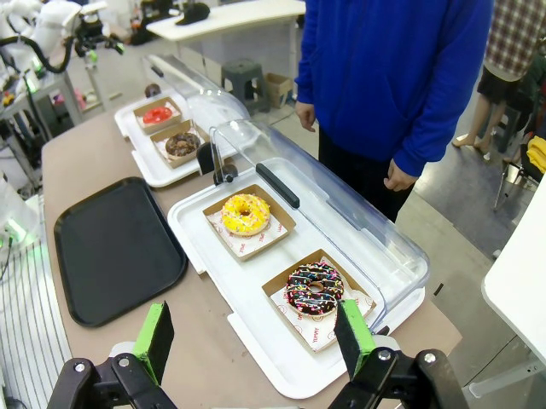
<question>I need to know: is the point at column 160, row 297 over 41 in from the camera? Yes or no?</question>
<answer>no</answer>
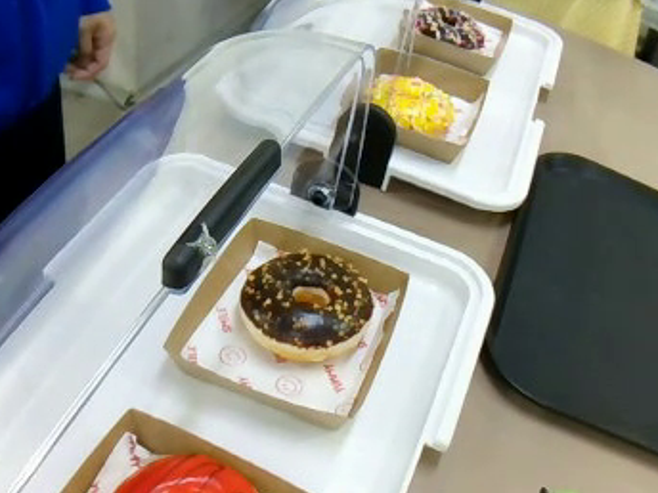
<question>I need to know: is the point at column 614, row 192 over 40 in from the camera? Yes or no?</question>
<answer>no</answer>
